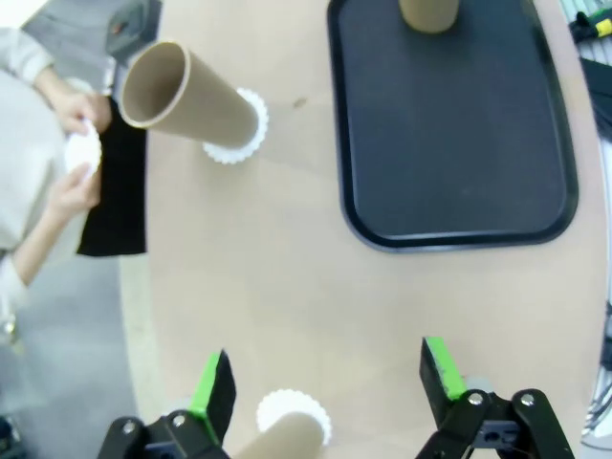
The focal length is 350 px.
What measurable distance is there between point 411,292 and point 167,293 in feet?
1.057

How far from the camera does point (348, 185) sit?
14.67 inches

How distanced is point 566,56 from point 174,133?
452 mm

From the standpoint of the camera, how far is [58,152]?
1.443ft

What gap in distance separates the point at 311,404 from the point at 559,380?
0.304 m

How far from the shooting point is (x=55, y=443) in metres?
1.345

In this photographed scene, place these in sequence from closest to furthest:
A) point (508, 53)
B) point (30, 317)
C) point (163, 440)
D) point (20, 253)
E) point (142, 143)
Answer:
point (163, 440)
point (508, 53)
point (20, 253)
point (142, 143)
point (30, 317)

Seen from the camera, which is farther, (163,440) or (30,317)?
(30,317)

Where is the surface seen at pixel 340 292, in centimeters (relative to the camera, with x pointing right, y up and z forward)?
(4.0, -6.3, 38.3)

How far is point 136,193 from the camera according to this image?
0.622m

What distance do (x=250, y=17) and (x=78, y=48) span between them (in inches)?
84.33

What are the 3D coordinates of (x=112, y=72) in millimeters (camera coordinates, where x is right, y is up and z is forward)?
(-1136, 962, 1689)

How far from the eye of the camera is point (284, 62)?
1.318ft

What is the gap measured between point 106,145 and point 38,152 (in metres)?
0.153

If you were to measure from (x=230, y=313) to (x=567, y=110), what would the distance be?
47.3cm

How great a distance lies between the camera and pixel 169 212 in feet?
1.498

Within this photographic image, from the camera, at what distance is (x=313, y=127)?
39.1cm

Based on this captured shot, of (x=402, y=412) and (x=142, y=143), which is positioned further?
(x=142, y=143)

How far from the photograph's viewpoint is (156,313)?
468mm

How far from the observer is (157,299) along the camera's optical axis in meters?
0.466

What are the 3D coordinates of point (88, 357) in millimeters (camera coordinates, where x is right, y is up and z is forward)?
(-1191, -672, 1586)

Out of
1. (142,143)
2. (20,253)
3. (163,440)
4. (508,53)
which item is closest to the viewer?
(163,440)

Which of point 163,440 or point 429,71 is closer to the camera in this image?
point 163,440
